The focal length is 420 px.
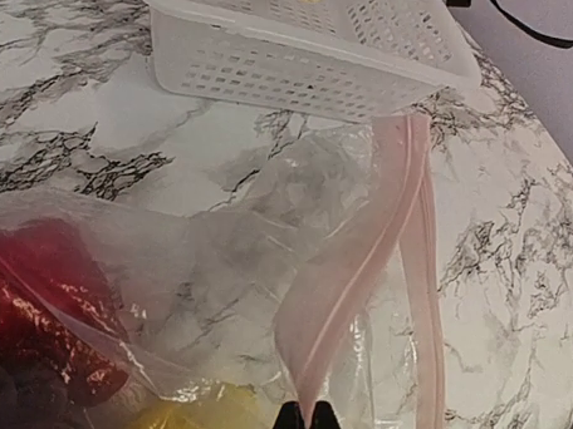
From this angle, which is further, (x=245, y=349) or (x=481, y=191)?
(x=481, y=191)

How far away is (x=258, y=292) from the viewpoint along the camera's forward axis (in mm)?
252

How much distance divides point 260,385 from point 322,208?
0.129 metres

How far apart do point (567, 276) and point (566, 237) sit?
0.201 feet

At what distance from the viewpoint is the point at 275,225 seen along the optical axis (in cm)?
27.9

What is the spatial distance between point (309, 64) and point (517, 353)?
0.294m

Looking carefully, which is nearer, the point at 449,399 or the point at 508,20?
the point at 449,399

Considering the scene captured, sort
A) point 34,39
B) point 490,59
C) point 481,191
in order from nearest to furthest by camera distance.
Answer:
point 34,39 < point 481,191 < point 490,59

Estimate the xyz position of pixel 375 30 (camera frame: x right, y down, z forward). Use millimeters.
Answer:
(89, -185, 394)

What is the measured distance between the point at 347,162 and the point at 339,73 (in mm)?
83

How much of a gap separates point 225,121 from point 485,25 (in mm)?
545

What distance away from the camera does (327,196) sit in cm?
30.4

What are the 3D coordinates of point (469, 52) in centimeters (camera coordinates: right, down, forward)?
(14.7, -13.1, 30.3)

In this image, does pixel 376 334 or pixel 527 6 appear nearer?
pixel 376 334

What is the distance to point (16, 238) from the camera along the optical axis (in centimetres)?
19.7

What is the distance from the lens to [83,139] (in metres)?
0.251

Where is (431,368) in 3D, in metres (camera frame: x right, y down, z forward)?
(0.103, 0.111, 0.278)

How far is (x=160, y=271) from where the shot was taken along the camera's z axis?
0.766 ft

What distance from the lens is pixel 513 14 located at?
1.850 feet

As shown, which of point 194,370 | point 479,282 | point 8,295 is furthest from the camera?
point 479,282

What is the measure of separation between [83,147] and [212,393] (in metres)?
0.169

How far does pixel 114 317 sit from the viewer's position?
209 millimetres

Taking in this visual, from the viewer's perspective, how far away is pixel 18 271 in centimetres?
18.4
